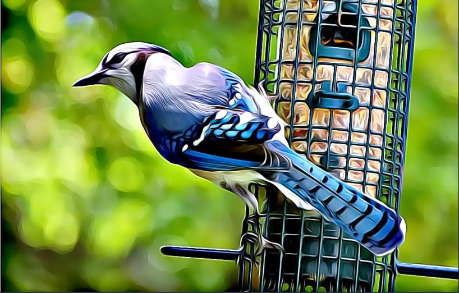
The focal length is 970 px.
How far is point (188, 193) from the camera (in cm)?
82.9
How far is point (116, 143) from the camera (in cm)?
82.7
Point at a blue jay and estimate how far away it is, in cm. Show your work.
Pixel: (235, 141)
Edge pixels: (105, 55), (399, 244)
Span in the image = √((399 − 105)² + (244 − 55)²) = 350 px
Real span ≈ 24.5 cm
Distance from the camera = focal length × real span ÷ span in the image = 970 × 24.5 ÷ 350 = 67.9 cm
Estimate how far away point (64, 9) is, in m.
0.820
